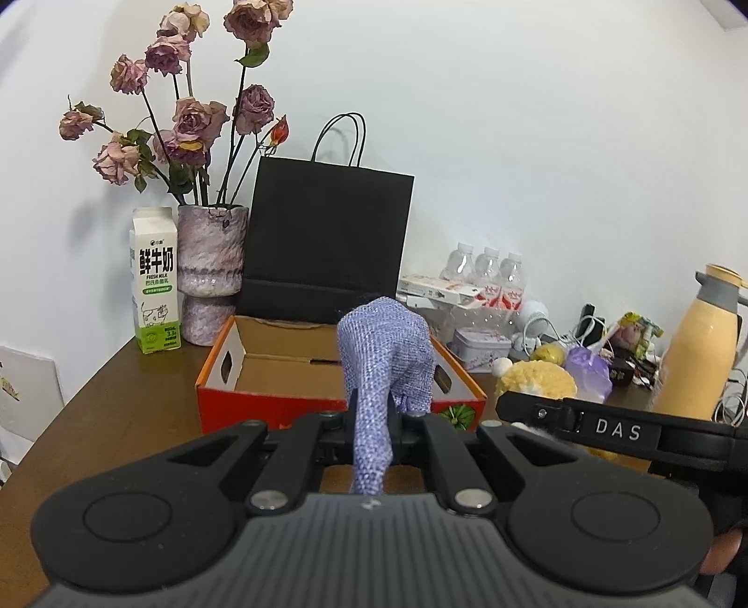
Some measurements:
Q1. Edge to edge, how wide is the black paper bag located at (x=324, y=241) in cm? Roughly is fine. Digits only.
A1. 25

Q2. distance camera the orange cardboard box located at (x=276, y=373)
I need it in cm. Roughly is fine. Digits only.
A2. 52

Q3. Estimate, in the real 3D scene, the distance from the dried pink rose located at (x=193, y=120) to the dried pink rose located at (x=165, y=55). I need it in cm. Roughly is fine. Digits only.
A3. 10

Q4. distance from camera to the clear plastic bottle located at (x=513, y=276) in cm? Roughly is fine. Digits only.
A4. 70

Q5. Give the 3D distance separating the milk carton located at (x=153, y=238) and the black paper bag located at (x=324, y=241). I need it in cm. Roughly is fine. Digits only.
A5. 27

